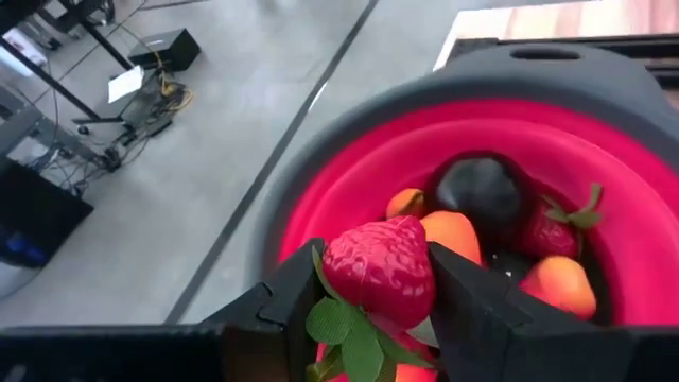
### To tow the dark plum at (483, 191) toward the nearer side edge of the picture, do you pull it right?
Yes

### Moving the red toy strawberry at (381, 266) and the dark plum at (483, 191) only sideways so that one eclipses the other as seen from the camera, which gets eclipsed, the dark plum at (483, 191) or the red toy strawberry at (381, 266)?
The dark plum

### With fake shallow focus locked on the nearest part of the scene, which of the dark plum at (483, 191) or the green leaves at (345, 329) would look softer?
The dark plum

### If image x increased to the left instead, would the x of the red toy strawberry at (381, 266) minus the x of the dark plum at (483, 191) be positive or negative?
Positive

